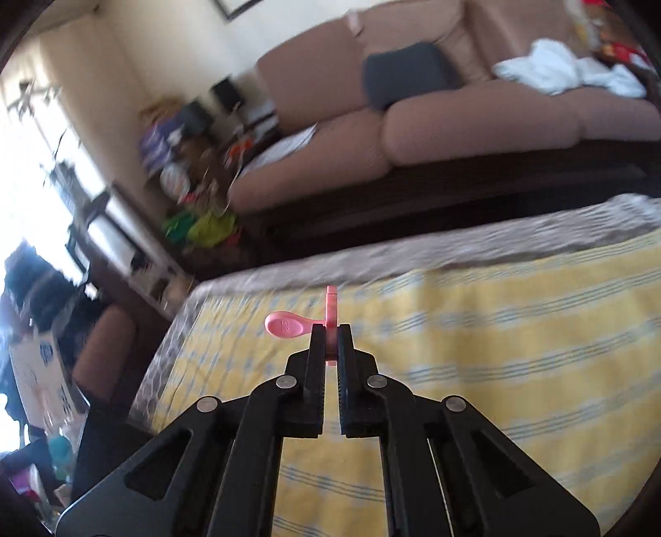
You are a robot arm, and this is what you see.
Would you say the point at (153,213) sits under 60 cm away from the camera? no
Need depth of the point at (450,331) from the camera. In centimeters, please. Estimated at 17.9 cm.
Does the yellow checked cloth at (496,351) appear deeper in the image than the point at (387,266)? no
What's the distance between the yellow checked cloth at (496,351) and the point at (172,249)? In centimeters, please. ~134.8 cm
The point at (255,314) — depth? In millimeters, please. Around 307 mm.
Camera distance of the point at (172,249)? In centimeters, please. Estimated at 112.5 cm.
